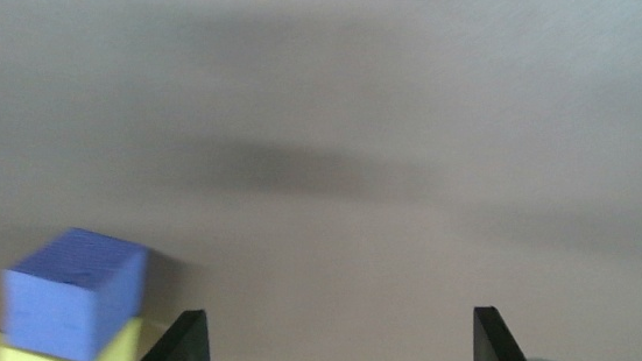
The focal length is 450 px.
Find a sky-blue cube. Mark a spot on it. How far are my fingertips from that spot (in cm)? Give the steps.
Where the fingertips would meet: at (342, 313), depth ≈ 16.4 cm
Sky-blue cube: at (72, 294), depth ≈ 29.8 cm
Forward = object depth − fingertip depth = 29.8 − 16.4 = 13.4 cm
Right of the fingertips ≈ -18.9 cm
Down from the fingertips ≈ 3.7 cm
Distance = √(forward² + right² + down²) = √(13.4² + (-18.9)² + 3.7²) = 23.5 cm
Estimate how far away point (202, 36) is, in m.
0.296
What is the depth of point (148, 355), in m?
0.118
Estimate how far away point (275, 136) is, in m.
0.313
